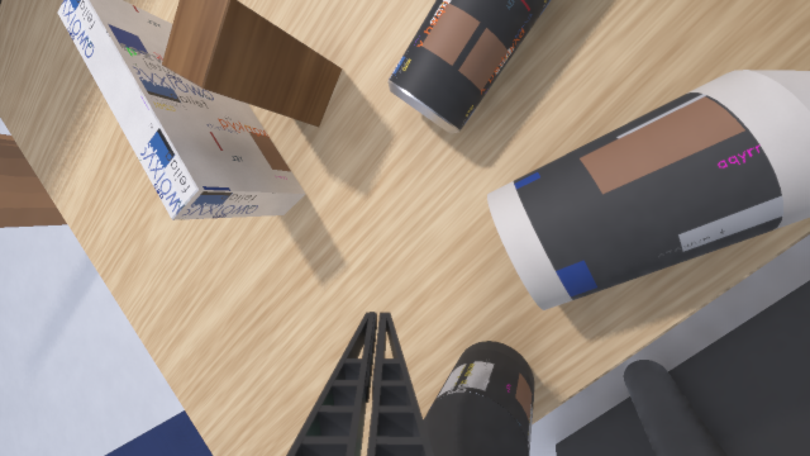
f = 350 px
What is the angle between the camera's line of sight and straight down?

23°.

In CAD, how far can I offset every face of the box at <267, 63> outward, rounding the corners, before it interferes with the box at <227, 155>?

0.027 m.

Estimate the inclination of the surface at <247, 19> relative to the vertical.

0°.

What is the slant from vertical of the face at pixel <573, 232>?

90°.

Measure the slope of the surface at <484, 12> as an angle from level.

23°.

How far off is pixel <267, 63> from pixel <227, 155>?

0.067 m.

